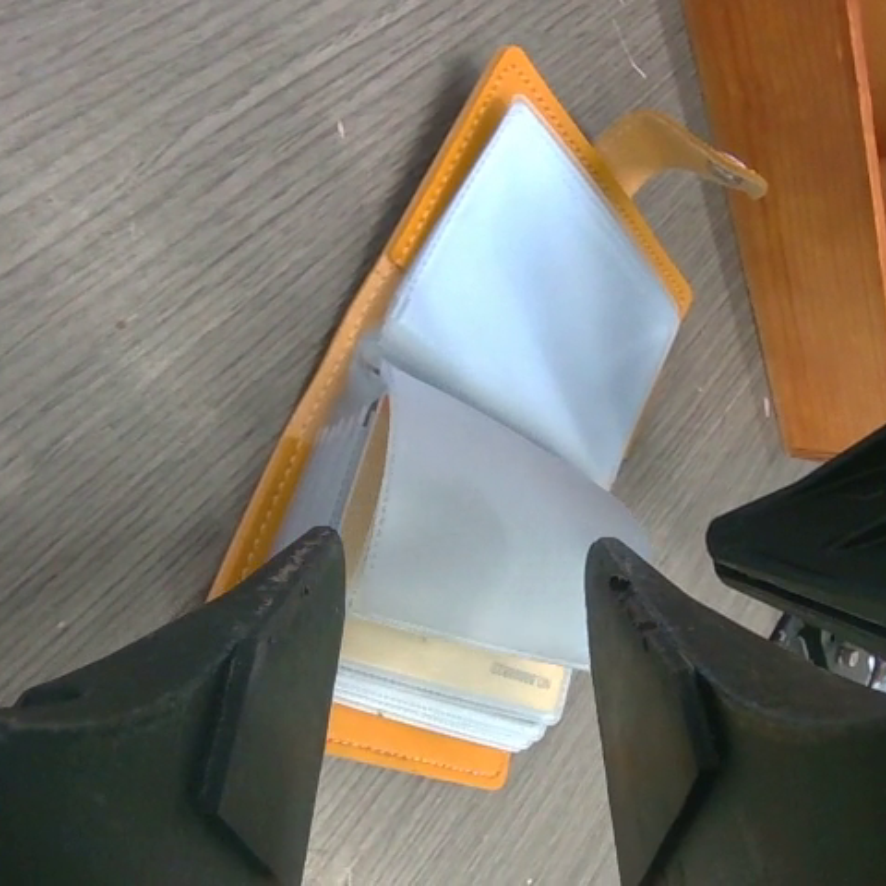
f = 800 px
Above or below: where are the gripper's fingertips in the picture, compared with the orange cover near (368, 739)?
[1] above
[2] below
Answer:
1
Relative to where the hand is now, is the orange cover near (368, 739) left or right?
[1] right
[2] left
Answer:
2
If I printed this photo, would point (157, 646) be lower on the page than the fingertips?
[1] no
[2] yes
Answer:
2
